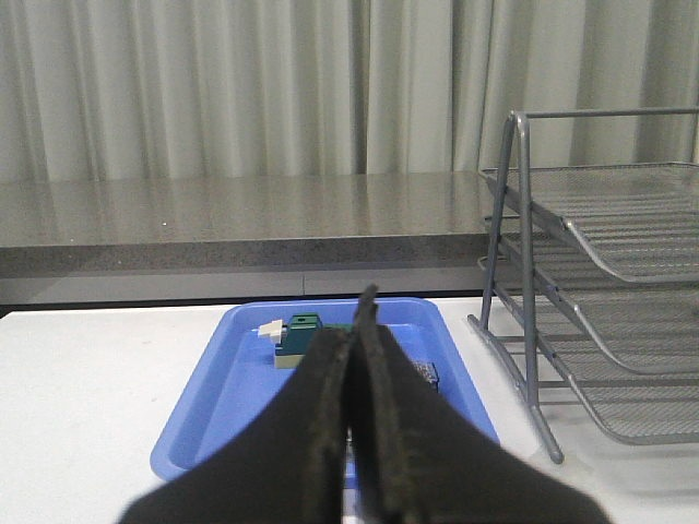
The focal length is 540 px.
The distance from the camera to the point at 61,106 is 1233 mm.
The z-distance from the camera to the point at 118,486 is 410 mm.
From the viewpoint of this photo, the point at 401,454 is 65 mm away.
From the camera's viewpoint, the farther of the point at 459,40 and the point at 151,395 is the point at 459,40.
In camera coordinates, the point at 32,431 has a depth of 476 mm.
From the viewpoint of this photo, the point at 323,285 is 747 mm away.
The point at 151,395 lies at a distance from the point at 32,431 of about 101 mm.
